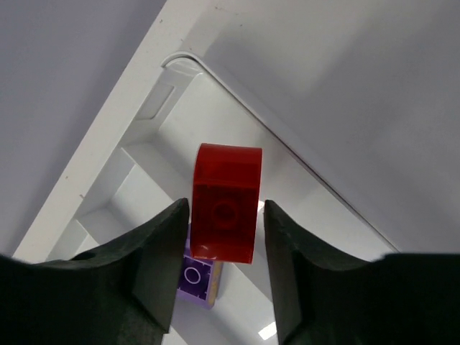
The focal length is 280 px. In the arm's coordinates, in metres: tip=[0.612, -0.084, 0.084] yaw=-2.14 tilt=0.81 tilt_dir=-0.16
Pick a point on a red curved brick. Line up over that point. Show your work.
Red curved brick: pixel (227, 195)
Where the gripper would land: (225, 206)
Offset right in the picture ~ 0.009 m
Offset up in the picture ~ 0.010 m
Picture right, in the arm's axes = (cos(yaw), sin(yaw)) = (cos(-2.14), sin(-2.14)) = (-0.539, -0.842)
Picture up, in the arm's axes = (-sin(yaw), cos(yaw)) = (0.842, -0.539)
Move = offset right * picture right + offset up * picture up = 0.009 * (-0.539, -0.842) + 0.010 * (0.842, -0.539) = (0.004, -0.013) m
Target = tip + move = (0.612, -0.084) + (0.004, -0.013) = (0.616, -0.097) m
Length of the move = sqrt(0.004**2 + (-0.013)**2) = 0.014 m
Lined up before moving (within 0.02 m)? 0.014 < 0.02, so yes
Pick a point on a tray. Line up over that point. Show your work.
Tray: pixel (144, 116)
Where the gripper would land: (225, 206)
Offset right in the picture ~ -0.073 m
Offset up in the picture ~ 0.049 m
Picture right, in the arm's axes = (cos(yaw), sin(yaw)) = (cos(-2.14), sin(-2.14)) = (-0.539, -0.842)
Picture up, in the arm's axes = (-sin(yaw), cos(yaw)) = (0.842, -0.539)
Move = offset right * picture right + offset up * picture up = -0.073 * (-0.539, -0.842) + 0.049 * (0.842, -0.539) = (0.081, 0.035) m
Target = tip + move = (0.612, -0.084) + (0.081, 0.035) = (0.693, -0.049) m
Length of the move = sqrt(0.081**2 + 0.035**2) = 0.088 m
Lined up before moving (within 0.02 m)? 0.088 >= 0.02, so no
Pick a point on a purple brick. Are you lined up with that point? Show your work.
Purple brick: pixel (194, 277)
Where the gripper would land: (225, 206)
Offset right in the picture ~ -0.043 m
Offset up in the picture ~ -0.068 m
Picture right, in the arm's axes = (cos(yaw), sin(yaw)) = (cos(-2.14), sin(-2.14)) = (-0.539, -0.842)
Picture up, in the arm's axes = (-sin(yaw), cos(yaw)) = (0.842, -0.539)
Move = offset right * picture right + offset up * picture up = -0.043 * (-0.539, -0.842) + (-0.068) * (0.842, -0.539) = (-0.034, 0.073) m
Target = tip + move = (0.612, -0.084) + (-0.034, 0.073) = (0.578, -0.011) m
Length of the move = sqrt((-0.034)**2 + 0.073**2) = 0.081 m
Lined up (within 0.02 m)? 0.081 >= 0.02, so no
